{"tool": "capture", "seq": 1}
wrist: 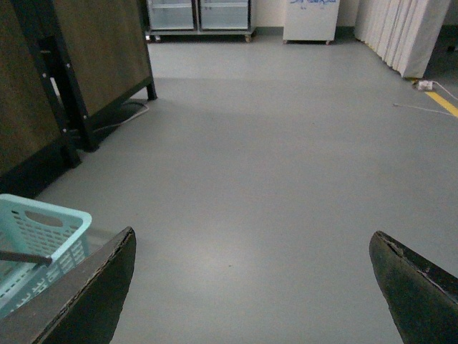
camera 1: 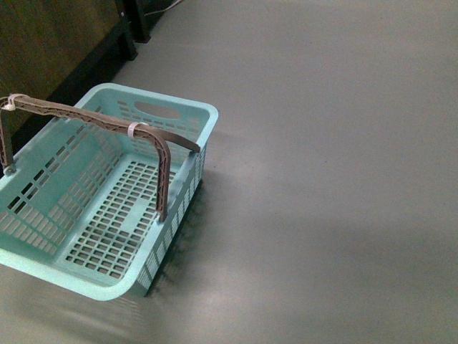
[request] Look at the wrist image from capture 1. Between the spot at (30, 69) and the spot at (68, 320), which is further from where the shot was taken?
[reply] spot at (30, 69)
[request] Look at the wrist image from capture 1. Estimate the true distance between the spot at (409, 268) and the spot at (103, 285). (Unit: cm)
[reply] 8.5
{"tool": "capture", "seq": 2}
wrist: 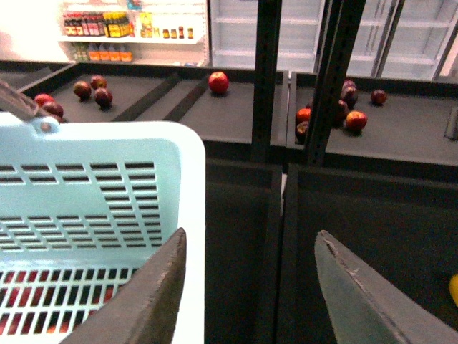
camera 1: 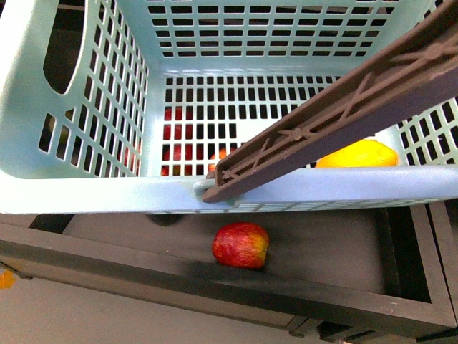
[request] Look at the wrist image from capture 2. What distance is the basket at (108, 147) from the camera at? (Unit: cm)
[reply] 23.3
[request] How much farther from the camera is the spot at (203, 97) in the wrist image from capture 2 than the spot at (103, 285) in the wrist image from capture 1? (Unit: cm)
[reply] 122.3
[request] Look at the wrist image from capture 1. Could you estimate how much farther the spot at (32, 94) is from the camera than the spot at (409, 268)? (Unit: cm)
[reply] 85.0
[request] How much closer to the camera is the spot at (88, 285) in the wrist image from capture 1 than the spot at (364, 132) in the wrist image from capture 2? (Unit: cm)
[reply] 96.0
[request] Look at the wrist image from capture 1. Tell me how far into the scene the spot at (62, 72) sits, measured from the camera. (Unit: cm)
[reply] 104.8
